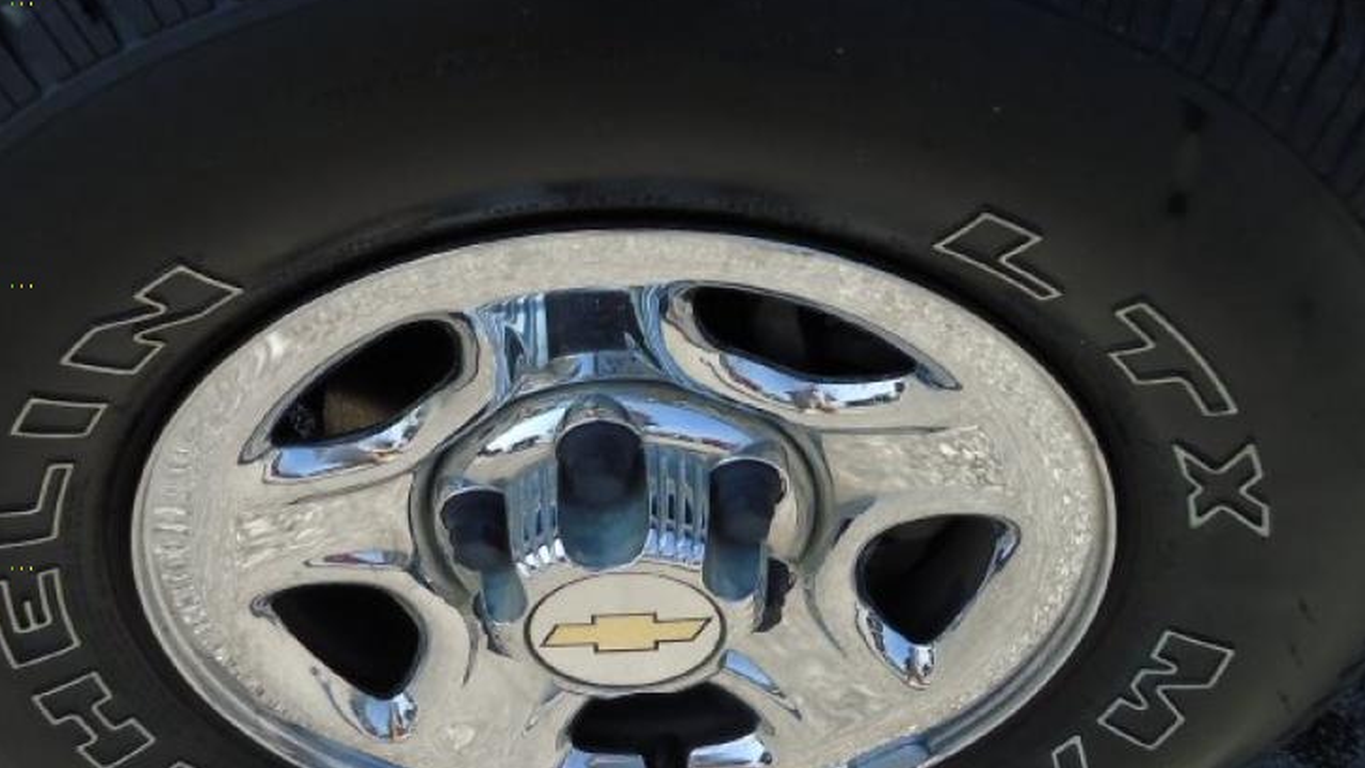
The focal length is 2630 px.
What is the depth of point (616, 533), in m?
1.199
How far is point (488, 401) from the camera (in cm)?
118.2
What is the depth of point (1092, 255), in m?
1.089
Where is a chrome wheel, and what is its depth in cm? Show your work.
Pixel: (618, 531)
Edge pixels: (132, 546), (1111, 524)
Apparent size = sqrt((1111 - 132)^2 + (546 - 524)^2) = 979 px
Physical size: about 45.4 cm
Distance from the camera = focal length * physical size / apparent size = 2630 * 45.4 / 979 = 122.0 cm
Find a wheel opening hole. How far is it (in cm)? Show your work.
Pixel: (795, 337)
Edge pixels: (691, 305), (915, 369)
Apparent size = sqrt((915 - 691)^2 + (369 - 305)^2) = 233 px
Physical size: about 10.7 cm
Distance from the camera = focal length * physical size / apparent size = 2630 * 10.7 / 233 = 120.8 cm
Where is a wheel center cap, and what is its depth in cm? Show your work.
Pixel: (624, 631)
Edge pixels: (526, 635), (725, 625)
Apparent size = sqrt((725 - 526)^2 + (635 - 625)^2) = 199 px
Physical size: about 9.4 cm
Distance from the camera = focal length * physical size / apparent size = 2630 * 9.4 / 199 = 124.2 cm
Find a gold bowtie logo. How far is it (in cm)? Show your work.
Pixel: (624, 635)
Edge pixels: (545, 639), (708, 622)
Apparent size = sqrt((708 - 545)^2 + (639 - 622)^2) = 164 px
Physical size: about 7.8 cm
Distance from the camera = focal length * physical size / apparent size = 2630 * 7.8 / 164 = 125.1 cm
